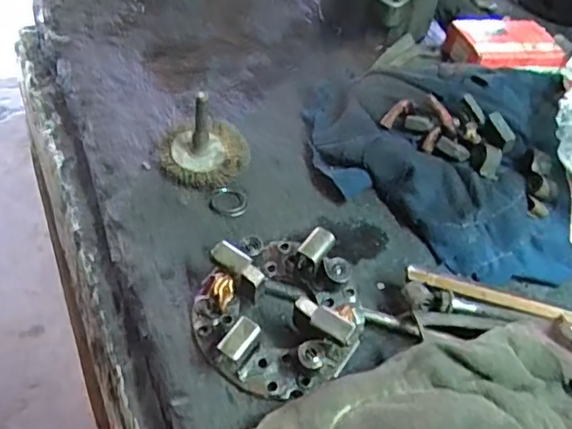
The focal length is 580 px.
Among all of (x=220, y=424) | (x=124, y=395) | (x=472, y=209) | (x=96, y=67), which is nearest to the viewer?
(x=220, y=424)

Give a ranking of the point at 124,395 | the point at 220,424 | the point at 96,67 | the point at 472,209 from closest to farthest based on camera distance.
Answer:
the point at 220,424 → the point at 124,395 → the point at 472,209 → the point at 96,67

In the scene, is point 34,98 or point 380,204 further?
point 34,98

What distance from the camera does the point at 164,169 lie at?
0.302 meters

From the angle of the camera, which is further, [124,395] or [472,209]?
[472,209]

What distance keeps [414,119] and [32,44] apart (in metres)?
0.257

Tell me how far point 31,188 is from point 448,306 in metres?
1.266

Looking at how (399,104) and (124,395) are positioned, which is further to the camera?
(399,104)

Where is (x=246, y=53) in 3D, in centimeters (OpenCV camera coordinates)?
(-2.6, -10.6, 37.8)

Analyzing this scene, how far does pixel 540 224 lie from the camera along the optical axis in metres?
0.295

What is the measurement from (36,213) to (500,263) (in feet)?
4.007

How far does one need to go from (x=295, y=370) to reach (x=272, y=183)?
0.109 meters

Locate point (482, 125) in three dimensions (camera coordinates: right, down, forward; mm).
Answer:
(103, -47, 305)

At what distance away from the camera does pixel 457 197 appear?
29.6 centimetres

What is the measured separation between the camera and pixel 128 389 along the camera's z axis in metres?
0.253

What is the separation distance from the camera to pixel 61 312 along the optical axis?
113.4 centimetres

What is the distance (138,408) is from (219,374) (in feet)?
0.148

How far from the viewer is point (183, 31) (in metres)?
0.375

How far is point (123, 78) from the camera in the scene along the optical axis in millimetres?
346

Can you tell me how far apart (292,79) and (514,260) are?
0.551 feet

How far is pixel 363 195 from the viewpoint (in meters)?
0.303

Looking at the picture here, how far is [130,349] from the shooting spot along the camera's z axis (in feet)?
0.863

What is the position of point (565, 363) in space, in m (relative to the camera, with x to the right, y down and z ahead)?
(0.105, 0.056, 0.223)
